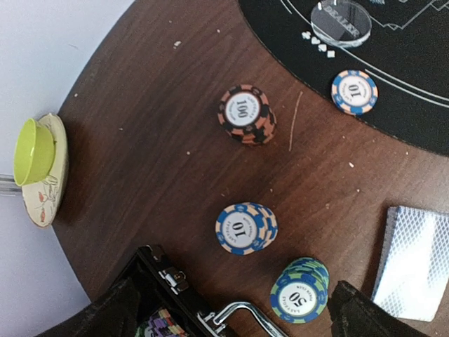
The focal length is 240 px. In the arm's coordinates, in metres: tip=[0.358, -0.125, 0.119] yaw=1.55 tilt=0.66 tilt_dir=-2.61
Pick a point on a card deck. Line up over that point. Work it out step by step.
Card deck: pixel (414, 263)
Spot straight below the gripper: (280, 251)
Gap right in the image: about 0.111 m
Gap up in the image: about -0.009 m
Image right, in the arm's axes = (cos(yaw), sin(yaw)) = (cos(1.55), sin(1.55)) = (0.021, 1.000)
Image up, in the arm's axes = (-sin(yaw), cos(yaw)) = (-1.000, 0.021)
Move = gap right * image right + gap up * image up = 0.111 * (0.021, 1.000) + (-0.009) * (-1.000, 0.021) = (0.011, 0.111) m
Goal = tip + move = (0.358, -0.125) + (0.011, 0.111) = (0.369, -0.014) m
Distance to move = sqrt(0.011^2 + 0.111^2) = 0.112 m
Lined up before the move (within 0.02 m)? 0.112 >= 0.02, so no
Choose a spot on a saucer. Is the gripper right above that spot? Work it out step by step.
Saucer: pixel (47, 199)
Spot straight below the gripper: (280, 251)
Gap right in the image: about -0.383 m
Gap up in the image: about 0.039 m
Image right, in the arm's axes = (cos(yaw), sin(yaw)) = (cos(1.55), sin(1.55)) = (0.021, 1.000)
Image up, in the arm's axes = (-sin(yaw), cos(yaw)) = (-1.000, 0.021)
Move = gap right * image right + gap up * image up = -0.383 * (0.021, 1.000) + 0.039 * (-1.000, 0.021) = (-0.047, -0.382) m
Goal = tip + move = (0.358, -0.125) + (-0.047, -0.382) = (0.311, -0.507) m
Distance to move = sqrt((-0.047)^2 + (-0.382)^2) = 0.385 m
Lined up (within 0.02 m)? 0.385 >= 0.02, so no
